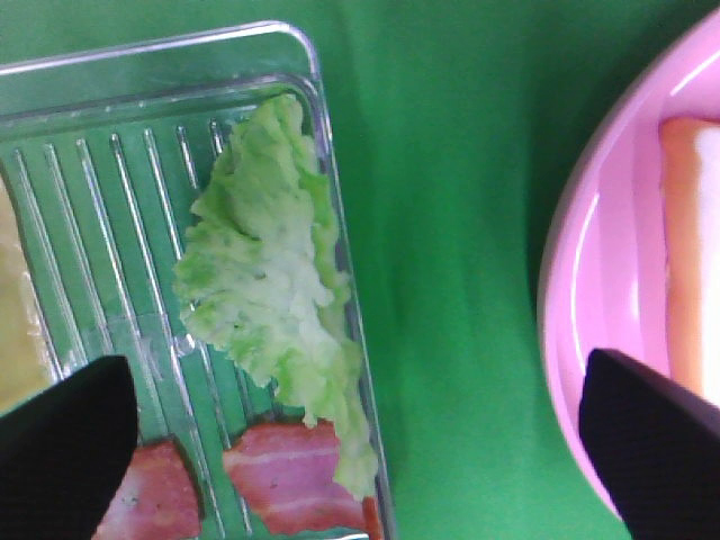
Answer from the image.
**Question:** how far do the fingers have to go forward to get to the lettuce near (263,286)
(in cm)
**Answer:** 7.5

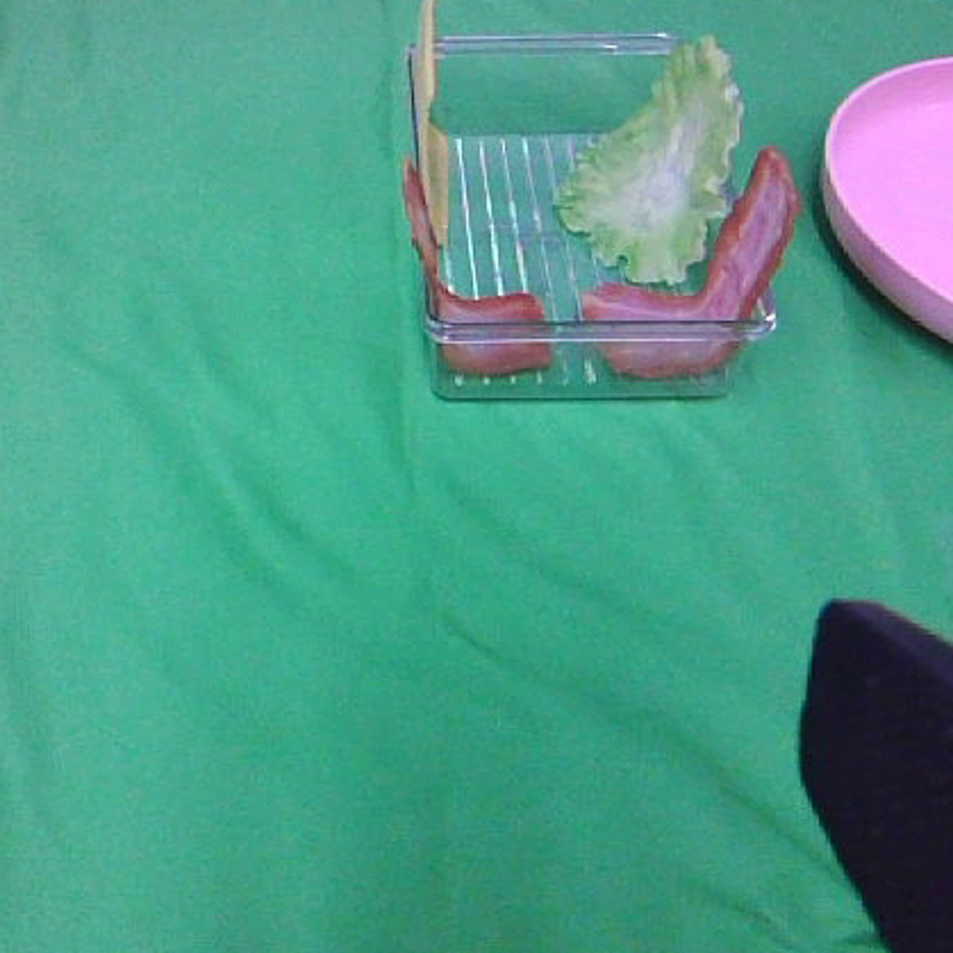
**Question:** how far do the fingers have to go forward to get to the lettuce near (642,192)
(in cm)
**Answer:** 42.1

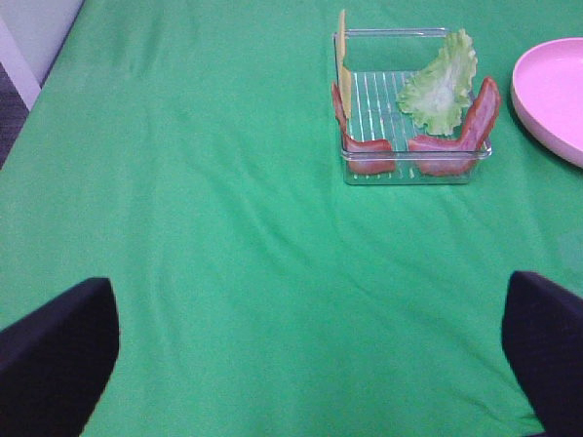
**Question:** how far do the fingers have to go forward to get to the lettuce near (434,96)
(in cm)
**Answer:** 42.1

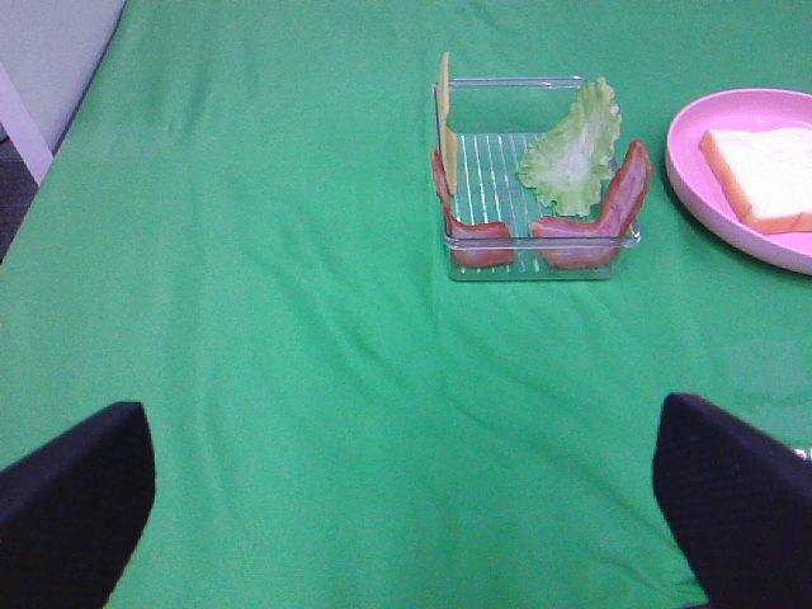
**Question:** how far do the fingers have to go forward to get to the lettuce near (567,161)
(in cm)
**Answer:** 41.9

